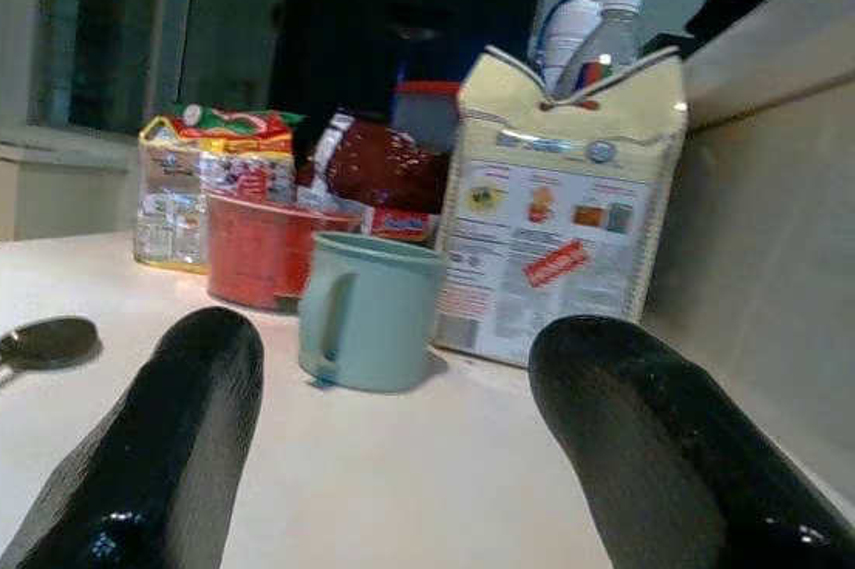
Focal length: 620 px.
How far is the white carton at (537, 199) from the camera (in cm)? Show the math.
Physical size ≈ 15.0 cm
Opposite edges: (448, 186), (662, 219)
Size in the image = √((662 - 448)² + (219 - 186)²) = 217 px
Depth = focal length · physical size / size in the image = 620 · 15.0 / 217 = 42.9 cm
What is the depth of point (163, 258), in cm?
59.4
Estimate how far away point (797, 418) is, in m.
0.275
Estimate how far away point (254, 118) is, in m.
0.669
